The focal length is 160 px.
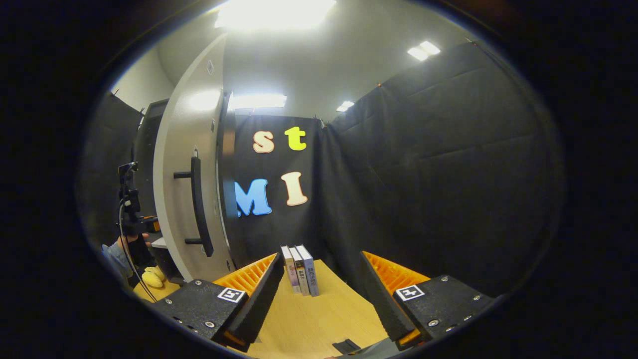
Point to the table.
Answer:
(309, 319)

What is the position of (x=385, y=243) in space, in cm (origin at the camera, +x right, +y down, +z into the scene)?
(33.6, 34.9, 71.2)

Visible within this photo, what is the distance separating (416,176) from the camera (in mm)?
596

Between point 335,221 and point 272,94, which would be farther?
point 272,94

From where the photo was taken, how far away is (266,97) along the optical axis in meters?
2.093

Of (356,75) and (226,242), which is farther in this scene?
(356,75)

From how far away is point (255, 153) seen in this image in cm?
109.8

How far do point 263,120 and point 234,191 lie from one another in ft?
2.856

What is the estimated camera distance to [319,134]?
1325mm

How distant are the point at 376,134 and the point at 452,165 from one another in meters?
0.462

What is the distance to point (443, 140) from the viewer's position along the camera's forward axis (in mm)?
474

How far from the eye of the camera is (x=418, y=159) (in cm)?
58.3

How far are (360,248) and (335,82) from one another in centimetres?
242.0

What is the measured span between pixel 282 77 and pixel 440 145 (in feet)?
7.359

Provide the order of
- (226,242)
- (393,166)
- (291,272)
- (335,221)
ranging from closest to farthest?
1. (226,242)
2. (291,272)
3. (393,166)
4. (335,221)

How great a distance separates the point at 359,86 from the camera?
2020 millimetres

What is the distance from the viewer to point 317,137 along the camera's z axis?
132.0 centimetres

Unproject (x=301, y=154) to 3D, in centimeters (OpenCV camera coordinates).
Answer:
(-14.0, -25.3, 122.4)
